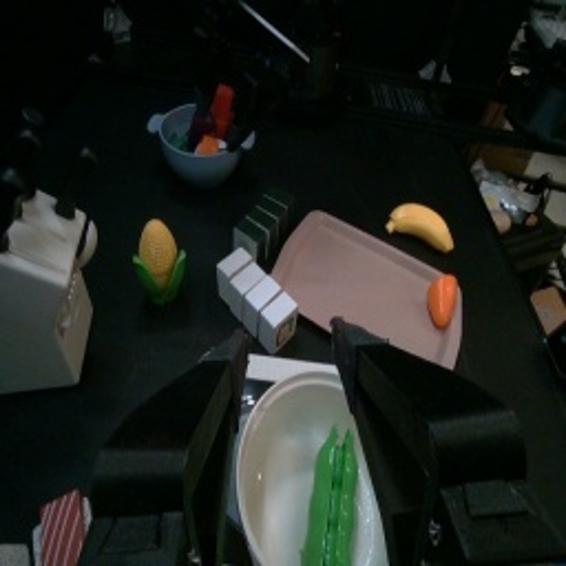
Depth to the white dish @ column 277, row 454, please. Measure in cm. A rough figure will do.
~29 cm

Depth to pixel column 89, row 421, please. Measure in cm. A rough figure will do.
~32 cm

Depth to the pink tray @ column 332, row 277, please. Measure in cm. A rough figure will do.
~44 cm

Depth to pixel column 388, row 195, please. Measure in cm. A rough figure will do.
~56 cm

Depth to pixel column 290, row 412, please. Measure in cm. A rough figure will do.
~30 cm

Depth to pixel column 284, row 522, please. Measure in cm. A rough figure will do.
~27 cm

